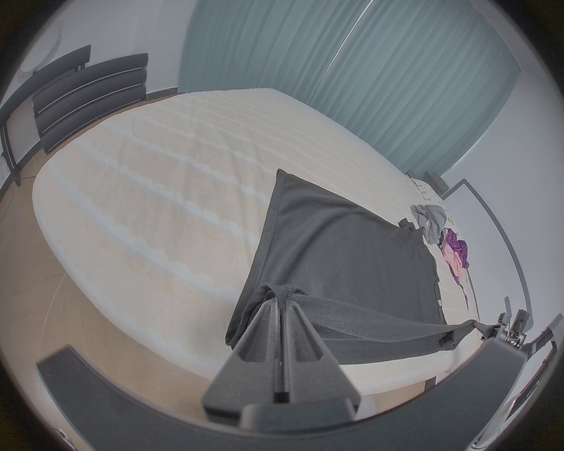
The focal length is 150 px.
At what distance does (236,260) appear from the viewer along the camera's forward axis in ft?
0.57

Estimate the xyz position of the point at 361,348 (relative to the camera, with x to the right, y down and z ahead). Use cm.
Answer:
(11.2, 17.1, 16.1)

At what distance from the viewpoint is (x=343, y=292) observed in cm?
20.4

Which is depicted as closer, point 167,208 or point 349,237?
point 167,208

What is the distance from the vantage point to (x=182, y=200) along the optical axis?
0.18 meters

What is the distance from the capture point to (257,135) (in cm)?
36.1

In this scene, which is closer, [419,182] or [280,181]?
[280,181]

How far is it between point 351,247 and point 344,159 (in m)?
0.40

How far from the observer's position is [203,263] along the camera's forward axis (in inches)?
6.15

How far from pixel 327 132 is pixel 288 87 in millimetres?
1005

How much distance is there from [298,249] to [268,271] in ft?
0.18

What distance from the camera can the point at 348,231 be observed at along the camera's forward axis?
282 mm

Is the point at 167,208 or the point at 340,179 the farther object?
the point at 340,179

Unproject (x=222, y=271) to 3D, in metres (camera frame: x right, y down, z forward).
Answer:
(-0.066, 0.051, 0.161)

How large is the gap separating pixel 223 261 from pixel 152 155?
8.90 inches

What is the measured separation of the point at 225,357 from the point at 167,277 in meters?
0.10

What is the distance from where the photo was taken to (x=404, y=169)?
139.4 centimetres

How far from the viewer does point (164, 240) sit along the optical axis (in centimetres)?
14.8

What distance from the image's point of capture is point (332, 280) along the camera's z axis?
20.7cm

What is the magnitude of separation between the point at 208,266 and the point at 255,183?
0.16m

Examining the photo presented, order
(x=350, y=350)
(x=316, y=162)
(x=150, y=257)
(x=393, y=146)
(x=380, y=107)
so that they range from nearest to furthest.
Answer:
(x=150, y=257)
(x=350, y=350)
(x=316, y=162)
(x=380, y=107)
(x=393, y=146)

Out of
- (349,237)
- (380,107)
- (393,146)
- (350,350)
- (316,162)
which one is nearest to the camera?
(350,350)

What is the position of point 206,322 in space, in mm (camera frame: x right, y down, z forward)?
(-75, 96, 126)
